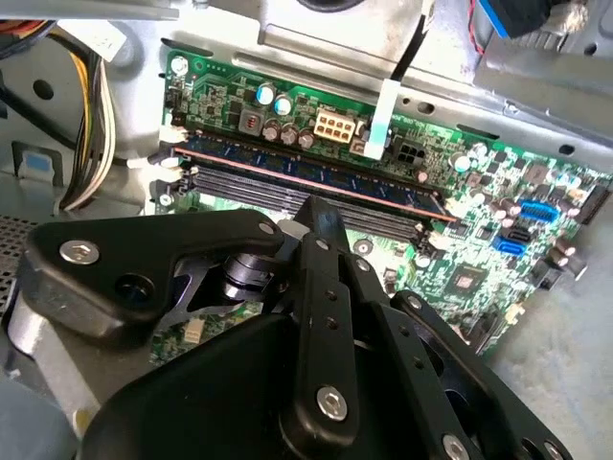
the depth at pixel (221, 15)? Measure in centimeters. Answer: 17.4 cm
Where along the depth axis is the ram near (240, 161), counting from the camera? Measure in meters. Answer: 0.173 m
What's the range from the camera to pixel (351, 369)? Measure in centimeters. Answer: 7.2 cm
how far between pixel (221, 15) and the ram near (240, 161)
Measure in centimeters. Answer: 6.9 cm
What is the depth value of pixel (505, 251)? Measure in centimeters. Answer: 22.1 cm
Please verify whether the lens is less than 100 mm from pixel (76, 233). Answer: yes
